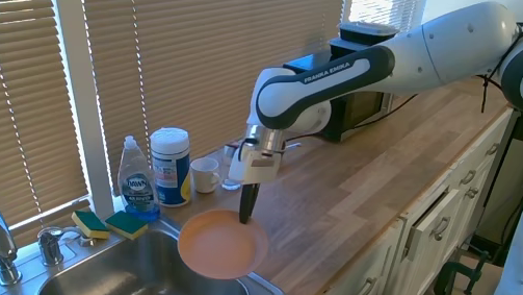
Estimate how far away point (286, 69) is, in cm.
87.7
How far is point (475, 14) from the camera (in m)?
0.627
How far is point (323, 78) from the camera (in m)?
0.723
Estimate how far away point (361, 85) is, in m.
0.698
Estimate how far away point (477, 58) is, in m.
0.638
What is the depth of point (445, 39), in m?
0.645
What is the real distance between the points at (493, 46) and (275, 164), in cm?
48.4
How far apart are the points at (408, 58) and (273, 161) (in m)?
0.386
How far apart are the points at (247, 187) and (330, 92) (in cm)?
29.3
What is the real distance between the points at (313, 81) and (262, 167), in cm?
25.3
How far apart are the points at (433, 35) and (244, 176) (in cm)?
40.7
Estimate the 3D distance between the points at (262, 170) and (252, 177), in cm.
5.2
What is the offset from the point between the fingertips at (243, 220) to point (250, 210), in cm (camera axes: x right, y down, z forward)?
1.3, -2.5, -1.4
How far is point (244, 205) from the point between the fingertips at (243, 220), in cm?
3.9
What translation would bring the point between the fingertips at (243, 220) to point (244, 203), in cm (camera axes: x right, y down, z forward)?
0.1, -3.9, -1.9
